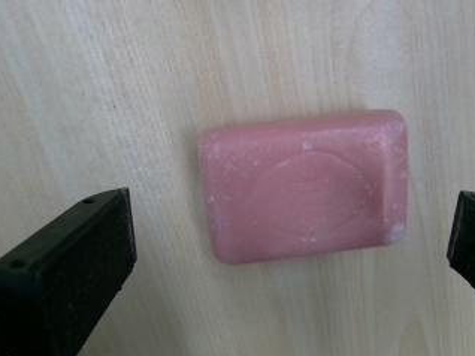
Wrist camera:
Hey, how wide's the pink soap bar? No need to be exact.
Around 50 mm.
Let me know the length of the pink soap bar. No need to be exact.
Around 73 mm.
what is distance of the pink soap bar to the camera
No need to be exact.
Around 115 mm.
